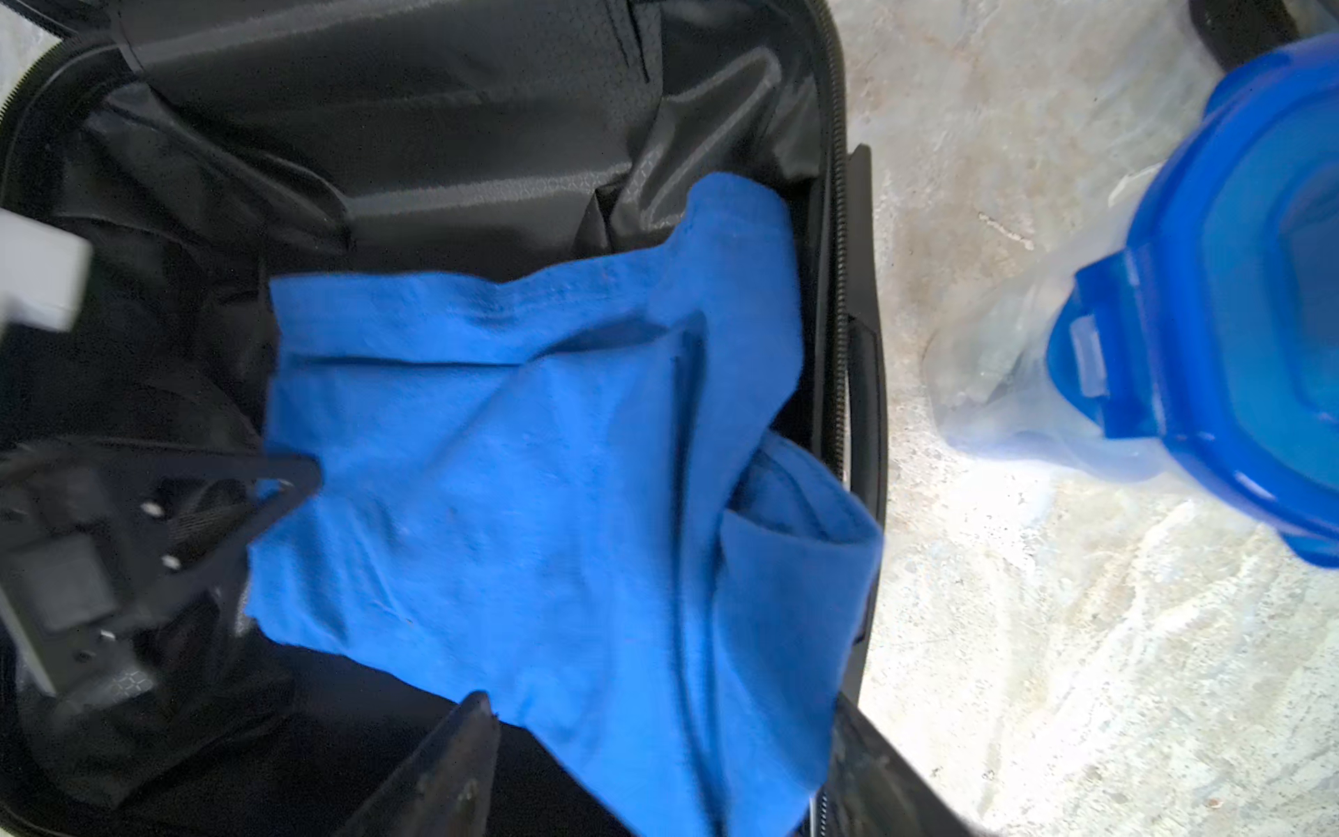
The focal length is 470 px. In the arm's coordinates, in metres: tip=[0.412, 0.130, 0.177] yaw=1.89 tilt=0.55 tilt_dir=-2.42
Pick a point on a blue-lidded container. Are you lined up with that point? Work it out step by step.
Blue-lidded container: at (1137, 364)
Where the gripper would land: (713, 559)
Error right in the image ≈ 0.095 m
Error up in the image ≈ 0.064 m
Image right, in the arm's axes = (cos(yaw), sin(yaw)) = (cos(1.89), sin(1.89)) = (-0.314, 0.949)
Image up, in the arm's axes = (-sin(yaw), cos(yaw)) = (-0.949, -0.314)
Move = error right × image right + error up × image up = 0.095 × (-0.314, 0.949) + 0.064 × (-0.949, -0.314) = (-0.091, 0.070) m
New position = tip + move = (0.412, 0.130) + (-0.091, 0.070) = (0.321, 0.200) m
Length of the move = √((-0.091)² + 0.070²) = 0.115 m
Lined up (within 0.02 m)? 0.115 ≥ 0.02, so no
